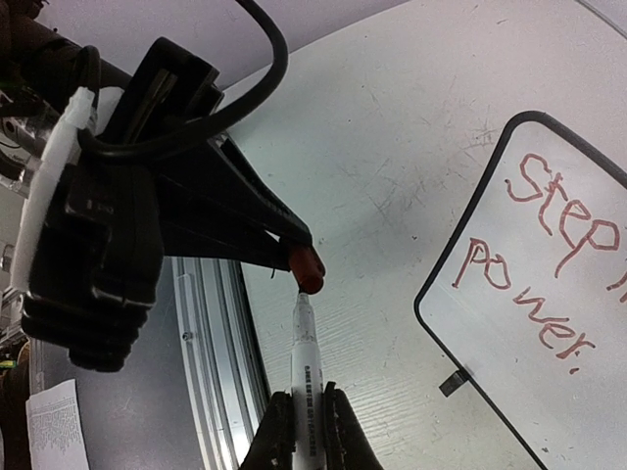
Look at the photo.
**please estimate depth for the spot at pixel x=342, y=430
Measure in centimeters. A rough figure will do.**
Approximately 7cm.

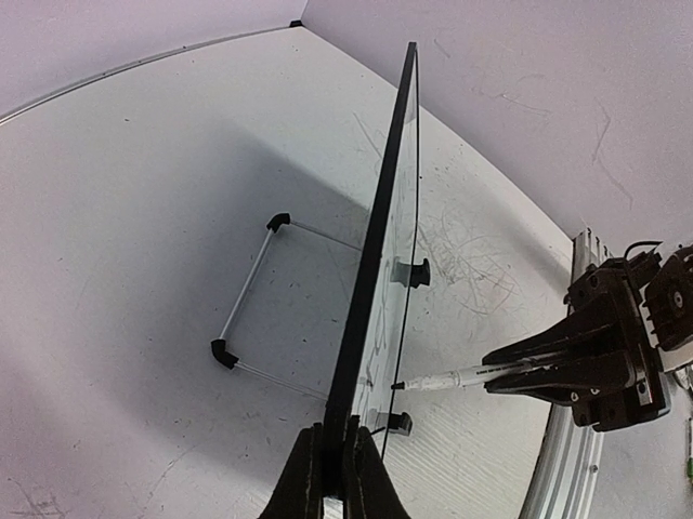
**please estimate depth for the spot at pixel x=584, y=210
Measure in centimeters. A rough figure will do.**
Approximately 61cm.

